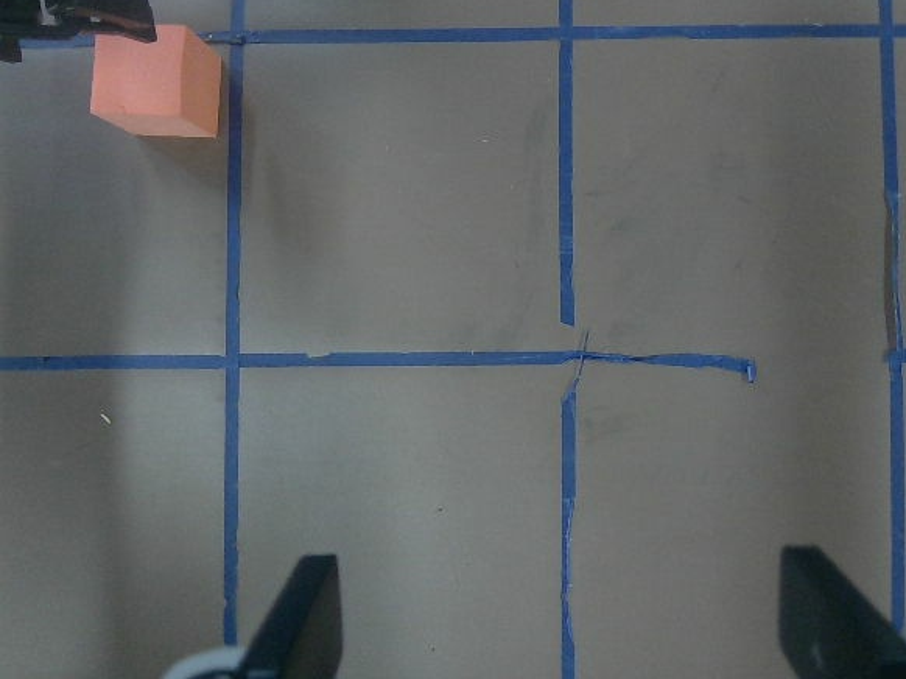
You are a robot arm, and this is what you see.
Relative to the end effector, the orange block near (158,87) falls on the left.
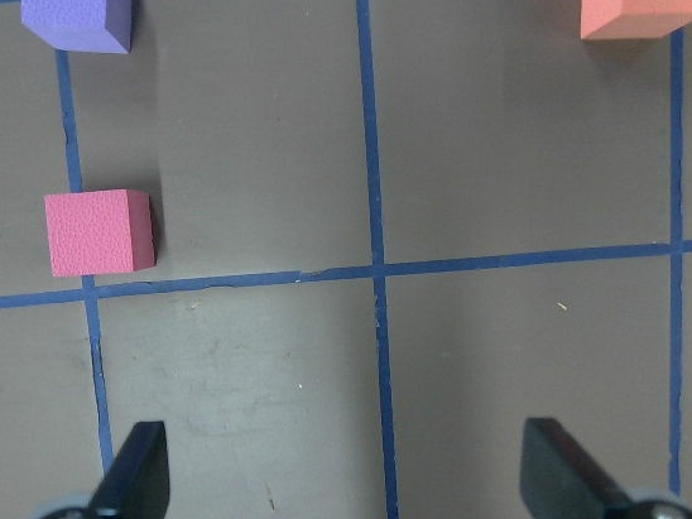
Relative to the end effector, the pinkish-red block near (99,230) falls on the left.
